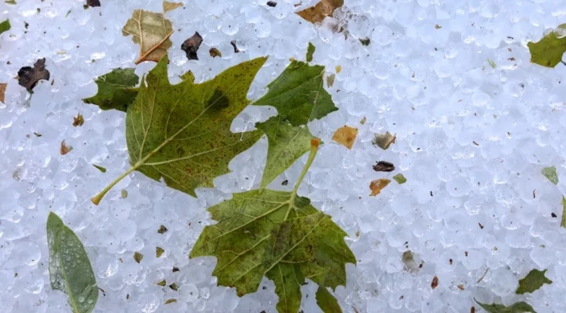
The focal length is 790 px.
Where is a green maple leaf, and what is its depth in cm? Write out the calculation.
Location: (187, 126)
Endpoints: (93, 202), (265, 59)
Apparent span = sqrt((265 - 93)^2 + (202 - 59)^2) = 224 px
Real span: about 17.4 cm
Distance = focal length * real span / apparent span = 790 * 17.4 / 224 = 61.4 cm
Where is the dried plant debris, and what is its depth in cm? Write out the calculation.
Location: (149, 34)
Endpoints: (138, 9), (161, 58)
Apparent span = sqrt((161 - 138)^2 + (58 - 9)^2) = 54 px
Real span: about 4.4 cm
Distance = focal length * real span / apparent span = 790 * 4.4 / 54 = 64.4 cm
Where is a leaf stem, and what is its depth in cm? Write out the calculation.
Location: (306, 167)
Endpoints: (290, 204), (318, 139)
Apparent span = sqrt((318 - 290)^2 + (204 - 139)^2) = 71 px
Real span: about 5.6 cm
Distance = focal length * real span / apparent span = 790 * 5.6 / 71 = 62.3 cm
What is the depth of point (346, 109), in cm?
64.2
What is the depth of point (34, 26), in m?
0.661
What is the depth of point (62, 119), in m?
0.645
